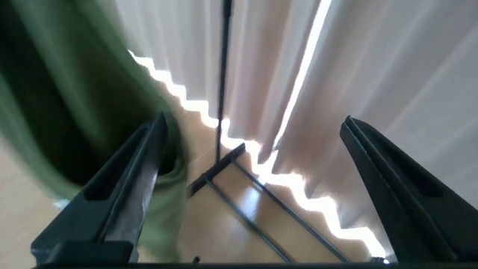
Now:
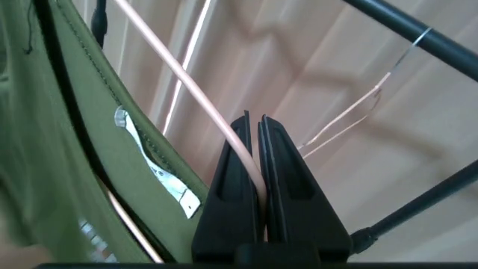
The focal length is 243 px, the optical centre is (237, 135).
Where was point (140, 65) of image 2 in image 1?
[266, 29]
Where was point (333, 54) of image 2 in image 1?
out of view
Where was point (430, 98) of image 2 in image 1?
out of view
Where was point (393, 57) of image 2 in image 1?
out of view
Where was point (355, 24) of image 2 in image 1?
out of view
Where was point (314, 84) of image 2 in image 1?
out of view
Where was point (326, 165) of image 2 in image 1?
out of view
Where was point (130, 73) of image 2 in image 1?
[255, 41]
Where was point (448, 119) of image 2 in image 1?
out of view
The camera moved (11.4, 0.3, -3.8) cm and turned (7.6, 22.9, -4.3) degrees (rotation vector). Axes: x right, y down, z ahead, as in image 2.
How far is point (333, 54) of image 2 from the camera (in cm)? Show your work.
Same point in image 1: out of view, so can't triangulate
Depth by eye ≈ 48.3 cm
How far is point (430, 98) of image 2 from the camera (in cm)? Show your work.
Same point in image 1: out of view, so can't triangulate
Depth by eye ≈ 45.8 cm
